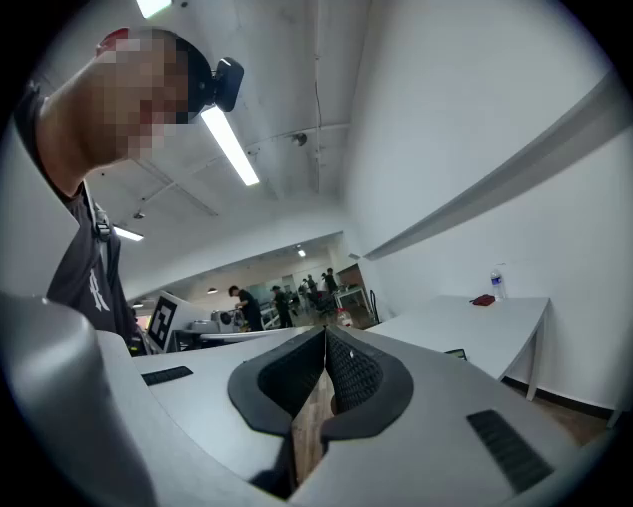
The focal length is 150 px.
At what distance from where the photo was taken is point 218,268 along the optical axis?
291.5 centimetres

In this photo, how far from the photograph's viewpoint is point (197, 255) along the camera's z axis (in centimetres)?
289.6

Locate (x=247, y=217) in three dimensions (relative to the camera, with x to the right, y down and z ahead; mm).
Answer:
(-1506, -780, 3082)

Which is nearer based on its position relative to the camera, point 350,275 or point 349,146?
point 349,146

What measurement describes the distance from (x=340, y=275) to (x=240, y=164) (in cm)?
431.1

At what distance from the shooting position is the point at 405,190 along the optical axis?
3.608 ft

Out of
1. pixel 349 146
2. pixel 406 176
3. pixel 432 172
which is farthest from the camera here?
pixel 349 146

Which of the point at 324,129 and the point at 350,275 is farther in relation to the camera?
the point at 350,275

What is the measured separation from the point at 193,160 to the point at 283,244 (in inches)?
81.29

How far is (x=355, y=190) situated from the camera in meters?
2.206

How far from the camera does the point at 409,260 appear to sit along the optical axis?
1.573m

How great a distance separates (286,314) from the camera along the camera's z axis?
455.7 centimetres

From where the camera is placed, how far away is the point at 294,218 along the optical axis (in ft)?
10.135

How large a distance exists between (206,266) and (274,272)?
2444 millimetres

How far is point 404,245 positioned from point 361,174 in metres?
1.074

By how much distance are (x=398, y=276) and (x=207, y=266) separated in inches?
142.26

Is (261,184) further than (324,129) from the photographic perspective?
Yes

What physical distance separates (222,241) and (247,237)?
1.967ft

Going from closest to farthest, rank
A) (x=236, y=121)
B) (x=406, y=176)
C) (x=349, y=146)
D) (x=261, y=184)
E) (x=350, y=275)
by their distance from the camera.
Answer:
(x=406, y=176), (x=236, y=121), (x=349, y=146), (x=261, y=184), (x=350, y=275)

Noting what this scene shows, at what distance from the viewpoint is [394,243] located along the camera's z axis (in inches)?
71.83

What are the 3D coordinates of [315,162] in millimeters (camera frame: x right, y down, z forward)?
(-23, -1537, 2311)

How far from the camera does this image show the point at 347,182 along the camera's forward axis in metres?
2.438

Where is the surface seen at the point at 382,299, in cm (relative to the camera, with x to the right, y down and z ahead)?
(124.5, 87.7, 265.1)
